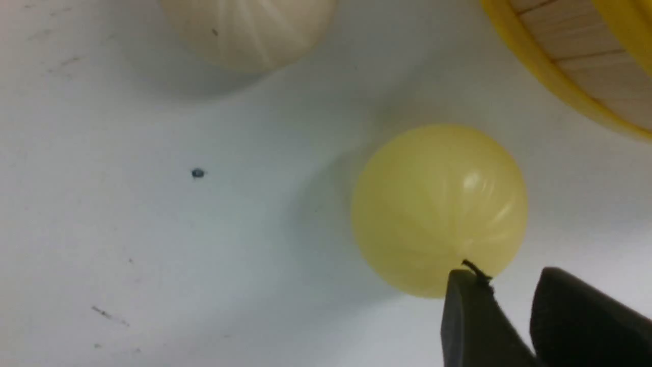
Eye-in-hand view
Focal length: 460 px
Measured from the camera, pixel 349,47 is 0.152 m away.
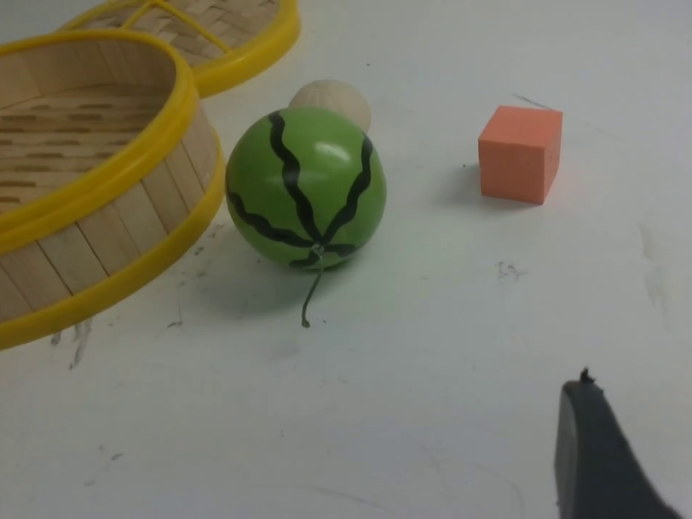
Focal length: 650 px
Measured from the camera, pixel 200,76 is 0.474 m away.
